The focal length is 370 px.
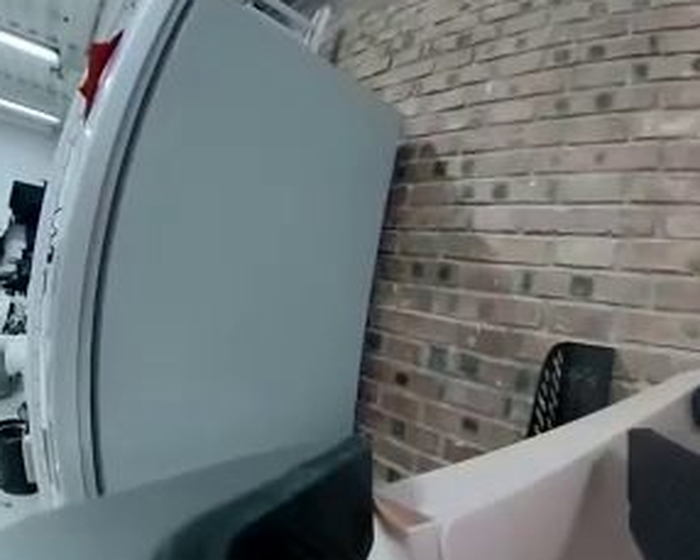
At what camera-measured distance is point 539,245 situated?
0.584 m

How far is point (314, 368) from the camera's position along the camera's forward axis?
2.388ft

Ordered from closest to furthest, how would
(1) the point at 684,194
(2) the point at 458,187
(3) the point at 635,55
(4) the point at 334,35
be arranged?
1. (1) the point at 684,194
2. (3) the point at 635,55
3. (2) the point at 458,187
4. (4) the point at 334,35

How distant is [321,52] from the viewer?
129.4 centimetres

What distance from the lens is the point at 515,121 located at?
0.646 m

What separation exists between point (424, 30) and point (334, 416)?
99.6 cm

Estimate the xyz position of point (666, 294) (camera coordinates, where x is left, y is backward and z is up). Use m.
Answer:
(-0.457, -0.408, -0.029)

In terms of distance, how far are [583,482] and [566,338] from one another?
532mm

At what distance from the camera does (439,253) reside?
2.486 ft

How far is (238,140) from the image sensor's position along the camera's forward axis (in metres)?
0.586

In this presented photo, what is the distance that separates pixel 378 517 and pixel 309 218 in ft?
2.070

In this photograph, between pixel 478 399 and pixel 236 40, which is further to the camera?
pixel 478 399

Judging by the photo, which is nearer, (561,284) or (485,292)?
(561,284)

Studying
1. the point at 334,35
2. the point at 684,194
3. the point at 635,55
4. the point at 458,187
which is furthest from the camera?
the point at 334,35

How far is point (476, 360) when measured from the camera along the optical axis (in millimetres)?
665

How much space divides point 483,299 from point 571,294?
0.573 feet

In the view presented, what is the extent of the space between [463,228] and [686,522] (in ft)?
2.318

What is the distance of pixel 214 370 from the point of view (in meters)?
0.607

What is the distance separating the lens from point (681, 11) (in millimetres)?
384

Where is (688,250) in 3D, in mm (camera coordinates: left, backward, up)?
(-486, -385, 39)

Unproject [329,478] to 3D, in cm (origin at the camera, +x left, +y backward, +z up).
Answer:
(0.6, -7.2, -3.9)

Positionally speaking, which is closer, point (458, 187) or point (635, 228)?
point (635, 228)

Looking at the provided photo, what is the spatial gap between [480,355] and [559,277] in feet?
0.697
